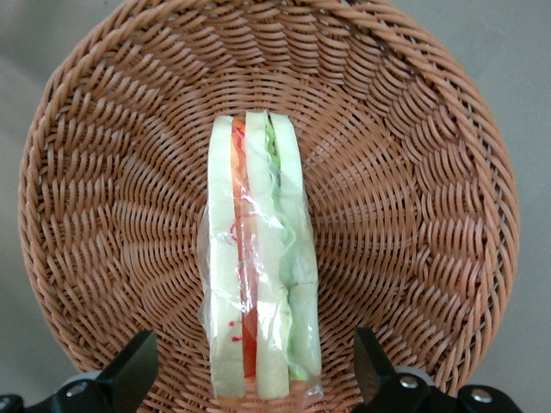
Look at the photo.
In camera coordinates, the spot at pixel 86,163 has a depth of 22.5cm.
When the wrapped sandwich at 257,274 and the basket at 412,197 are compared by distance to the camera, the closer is the wrapped sandwich.
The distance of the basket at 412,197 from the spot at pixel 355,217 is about 3.9cm.
